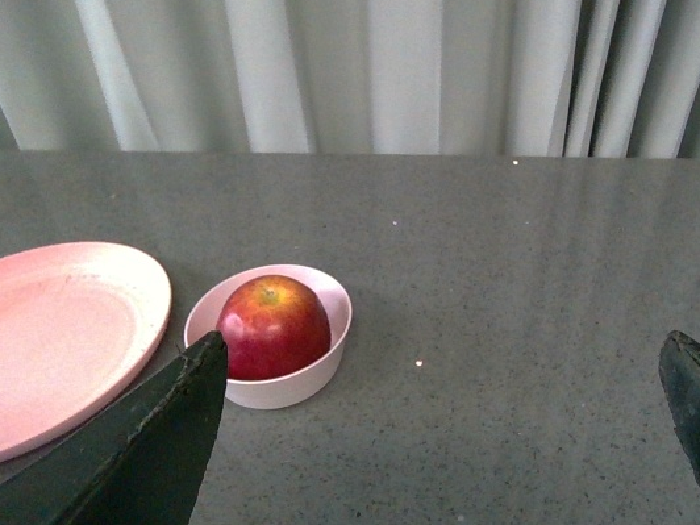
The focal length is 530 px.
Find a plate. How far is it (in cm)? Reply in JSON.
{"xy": [74, 313], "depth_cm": 45.1}
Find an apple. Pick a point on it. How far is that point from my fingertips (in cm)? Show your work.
Where the fingertips would meet: pixel (441, 346), depth ≈ 10.0 cm
Apple: pixel (273, 324), depth ≈ 35.1 cm
Forward = object depth − fingertip depth = 35.1 − 10.0 = 25.1 cm
Right of the fingertips ≈ -9.3 cm
Down from the fingertips ≈ 4.2 cm
Distance = √(forward² + right² + down²) = √(25.1² + (-9.3)² + 4.2²) = 27.1 cm
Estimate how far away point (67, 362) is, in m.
0.40
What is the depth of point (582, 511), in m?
0.31
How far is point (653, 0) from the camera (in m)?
0.57
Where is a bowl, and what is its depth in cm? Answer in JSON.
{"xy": [282, 392], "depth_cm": 35.8}
